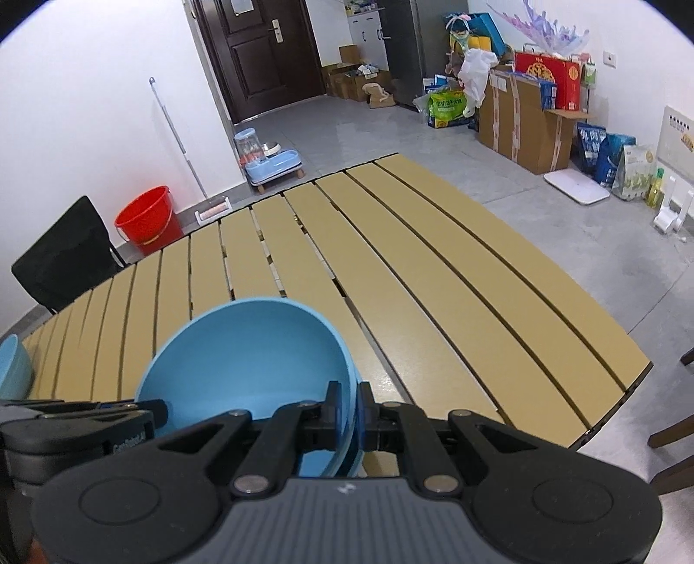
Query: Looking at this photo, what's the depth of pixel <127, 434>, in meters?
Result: 0.116 meters.
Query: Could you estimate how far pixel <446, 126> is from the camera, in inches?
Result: 75.1 inches.
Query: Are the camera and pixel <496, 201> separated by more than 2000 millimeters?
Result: Nope.
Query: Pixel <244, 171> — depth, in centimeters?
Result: 160.5 centimeters.
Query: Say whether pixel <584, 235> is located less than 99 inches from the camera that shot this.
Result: Yep.
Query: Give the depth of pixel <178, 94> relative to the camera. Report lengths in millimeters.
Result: 1102 millimeters.
